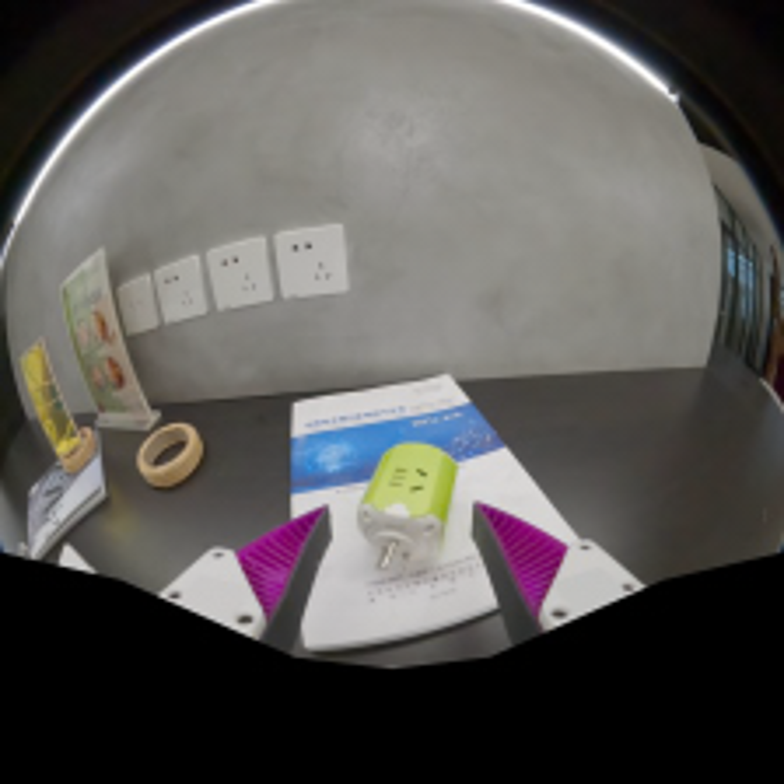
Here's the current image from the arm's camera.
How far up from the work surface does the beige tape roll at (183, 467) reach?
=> It's 2.6 cm tall.
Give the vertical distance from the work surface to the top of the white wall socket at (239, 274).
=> Its top is 22.2 cm up.
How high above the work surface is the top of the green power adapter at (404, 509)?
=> Its top is 7.9 cm up.
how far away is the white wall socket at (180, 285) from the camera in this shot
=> Its depth is about 33.8 cm.
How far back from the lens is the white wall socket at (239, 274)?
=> Around 34.4 cm.
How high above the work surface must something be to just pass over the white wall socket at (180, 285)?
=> It reaches 22.5 cm.
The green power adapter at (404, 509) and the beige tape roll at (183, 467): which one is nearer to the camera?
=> The green power adapter is closest.
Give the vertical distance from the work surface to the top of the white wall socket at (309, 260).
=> Its top is 22.4 cm up.
